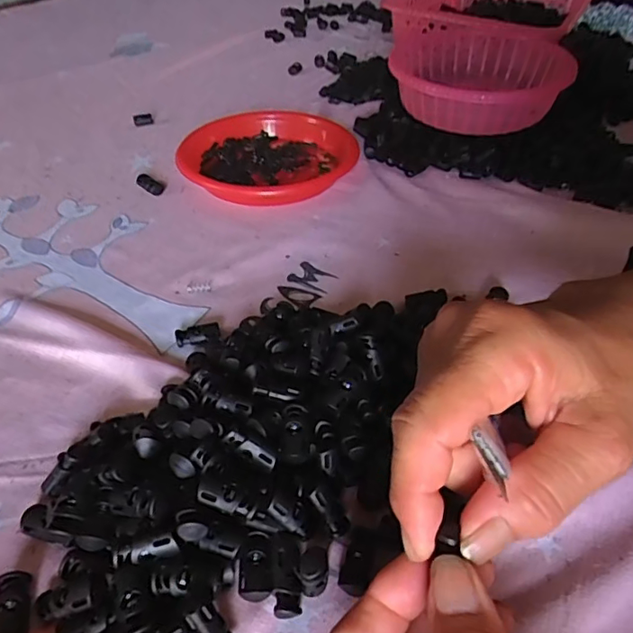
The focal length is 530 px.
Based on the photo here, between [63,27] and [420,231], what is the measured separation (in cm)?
68.5

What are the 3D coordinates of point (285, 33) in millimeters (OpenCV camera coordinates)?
(-45, -420, 790)

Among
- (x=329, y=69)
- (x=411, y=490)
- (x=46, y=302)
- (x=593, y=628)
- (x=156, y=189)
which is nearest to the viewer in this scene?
(x=411, y=490)

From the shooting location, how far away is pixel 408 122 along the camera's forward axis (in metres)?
0.527

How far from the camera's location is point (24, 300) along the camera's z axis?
362mm

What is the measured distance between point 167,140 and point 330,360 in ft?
1.194

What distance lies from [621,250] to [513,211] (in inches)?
3.33

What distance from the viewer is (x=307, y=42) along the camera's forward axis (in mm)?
755

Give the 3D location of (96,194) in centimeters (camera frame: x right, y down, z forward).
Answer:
(-19.3, -10.7, 46.7)

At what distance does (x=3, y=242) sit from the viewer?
41.5 centimetres

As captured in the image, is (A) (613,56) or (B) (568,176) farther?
(A) (613,56)

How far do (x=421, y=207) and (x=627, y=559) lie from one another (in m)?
0.296

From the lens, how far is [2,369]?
0.321m

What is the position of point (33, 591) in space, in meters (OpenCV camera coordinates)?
(-0.120, 0.117, 0.226)

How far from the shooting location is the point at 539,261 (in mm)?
398

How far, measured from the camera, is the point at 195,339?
0.335 meters

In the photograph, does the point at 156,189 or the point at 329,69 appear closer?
the point at 156,189

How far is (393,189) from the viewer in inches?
18.51

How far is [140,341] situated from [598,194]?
15.46 inches

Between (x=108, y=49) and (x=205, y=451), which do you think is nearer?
(x=205, y=451)

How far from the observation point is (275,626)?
0.726 ft

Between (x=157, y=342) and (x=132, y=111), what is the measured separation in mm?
359

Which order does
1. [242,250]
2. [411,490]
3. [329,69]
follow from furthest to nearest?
1. [329,69]
2. [242,250]
3. [411,490]
